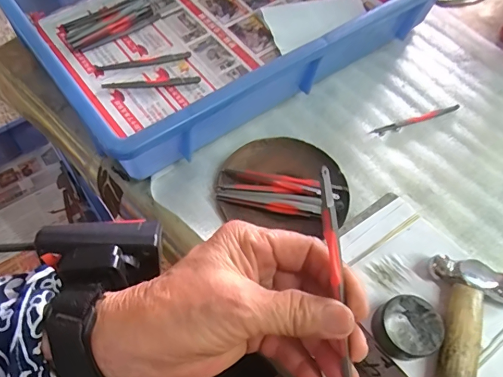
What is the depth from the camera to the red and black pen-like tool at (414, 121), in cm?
42.4
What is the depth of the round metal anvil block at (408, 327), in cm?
26.3
